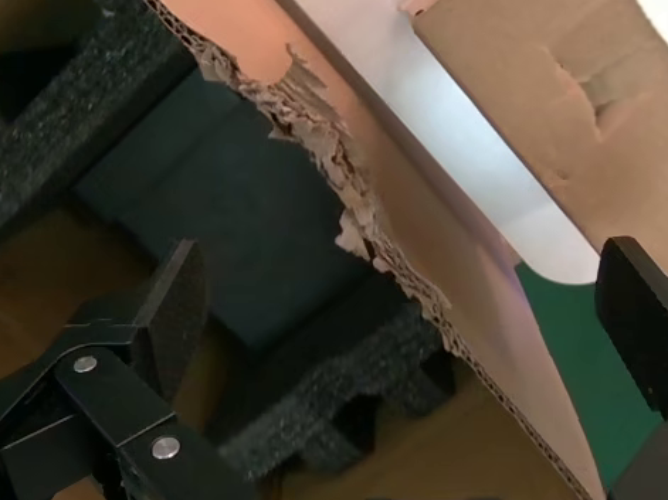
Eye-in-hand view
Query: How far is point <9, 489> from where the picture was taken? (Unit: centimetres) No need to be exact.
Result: From the viewpoint of this photo, point <9, 489> is 10 centimetres away.
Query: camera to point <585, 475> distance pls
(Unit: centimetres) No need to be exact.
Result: Looking through the camera, point <585, 475> is about 28 centimetres away.
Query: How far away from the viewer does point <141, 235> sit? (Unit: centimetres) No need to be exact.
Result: The distance between the lens and point <141, 235> is 51 centimetres.
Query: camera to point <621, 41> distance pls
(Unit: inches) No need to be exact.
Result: From where the picture was taken, point <621, 41> is about 6 inches away.
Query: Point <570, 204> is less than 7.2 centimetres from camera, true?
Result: no
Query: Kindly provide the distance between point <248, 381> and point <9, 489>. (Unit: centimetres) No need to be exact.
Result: From point <248, 381> to point <9, 489> it is 42 centimetres.
